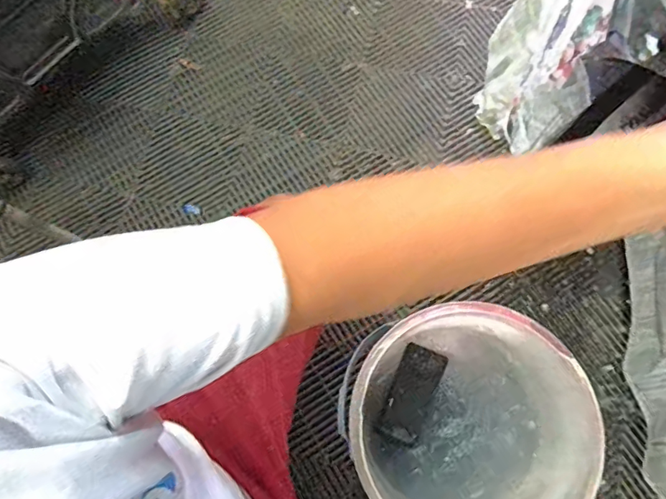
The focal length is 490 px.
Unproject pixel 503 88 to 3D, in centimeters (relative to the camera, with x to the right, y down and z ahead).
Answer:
(33.2, -31.4, 96.1)

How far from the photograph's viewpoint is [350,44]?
1076 millimetres

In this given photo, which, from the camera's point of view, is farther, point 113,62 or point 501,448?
point 113,62

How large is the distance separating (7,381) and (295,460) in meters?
0.725

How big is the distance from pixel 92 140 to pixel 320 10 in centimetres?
57.1

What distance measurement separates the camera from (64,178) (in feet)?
3.318

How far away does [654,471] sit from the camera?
2.223ft

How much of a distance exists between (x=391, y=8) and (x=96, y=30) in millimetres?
615

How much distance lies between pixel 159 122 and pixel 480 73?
697 mm

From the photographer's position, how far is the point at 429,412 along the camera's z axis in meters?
0.739

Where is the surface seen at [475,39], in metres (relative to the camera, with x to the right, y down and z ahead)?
(0.310, -0.458, 1.079)

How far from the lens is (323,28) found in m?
1.090

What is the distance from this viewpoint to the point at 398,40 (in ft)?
3.563

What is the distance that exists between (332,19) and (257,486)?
0.946m

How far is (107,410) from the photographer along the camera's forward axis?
0.237 m

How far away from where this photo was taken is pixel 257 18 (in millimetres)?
1124

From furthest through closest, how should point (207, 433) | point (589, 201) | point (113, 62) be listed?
point (113, 62)
point (207, 433)
point (589, 201)

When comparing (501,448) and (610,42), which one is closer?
(610,42)

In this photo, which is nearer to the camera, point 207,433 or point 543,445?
point 207,433

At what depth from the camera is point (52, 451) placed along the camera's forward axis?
21.3cm

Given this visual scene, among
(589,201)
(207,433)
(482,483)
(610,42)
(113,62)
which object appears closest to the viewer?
(589,201)

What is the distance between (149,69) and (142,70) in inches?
0.57

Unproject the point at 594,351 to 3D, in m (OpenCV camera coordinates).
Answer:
(0.484, 0.189, 0.916)
